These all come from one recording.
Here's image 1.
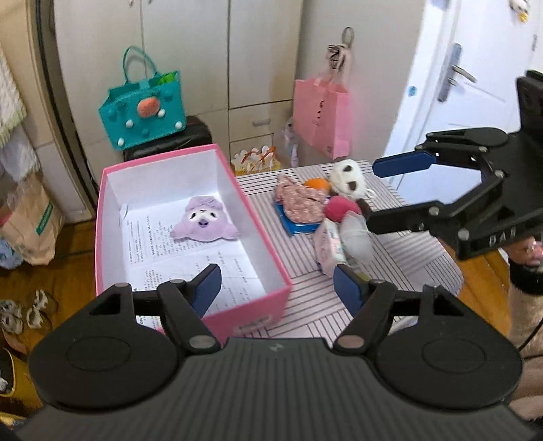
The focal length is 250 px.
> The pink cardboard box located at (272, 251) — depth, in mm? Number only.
282
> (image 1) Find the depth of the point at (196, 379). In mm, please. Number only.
44
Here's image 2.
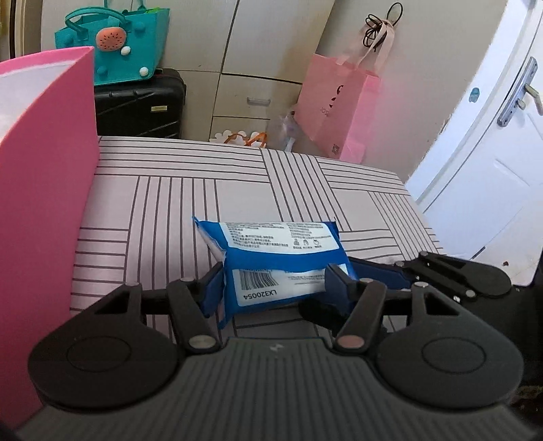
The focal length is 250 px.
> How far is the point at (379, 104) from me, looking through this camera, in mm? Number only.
591
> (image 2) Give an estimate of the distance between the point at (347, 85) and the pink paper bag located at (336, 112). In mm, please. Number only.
84
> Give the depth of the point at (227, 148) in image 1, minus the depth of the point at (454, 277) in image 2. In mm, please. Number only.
1116
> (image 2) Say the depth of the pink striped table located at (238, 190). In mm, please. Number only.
229
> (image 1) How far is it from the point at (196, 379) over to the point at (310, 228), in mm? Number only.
394
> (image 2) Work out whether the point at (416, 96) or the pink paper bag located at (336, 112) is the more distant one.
pink paper bag located at (336, 112)
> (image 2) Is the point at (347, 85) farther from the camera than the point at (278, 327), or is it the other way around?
point at (347, 85)
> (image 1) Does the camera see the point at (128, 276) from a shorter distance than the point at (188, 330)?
no
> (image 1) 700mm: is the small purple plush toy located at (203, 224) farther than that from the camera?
no
